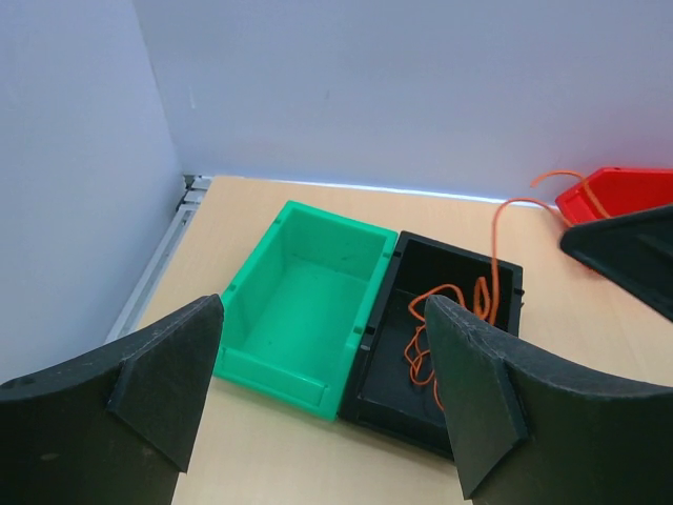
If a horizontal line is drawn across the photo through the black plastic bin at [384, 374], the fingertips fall above it.
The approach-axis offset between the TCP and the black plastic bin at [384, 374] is 7.5 centimetres.
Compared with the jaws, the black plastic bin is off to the right.
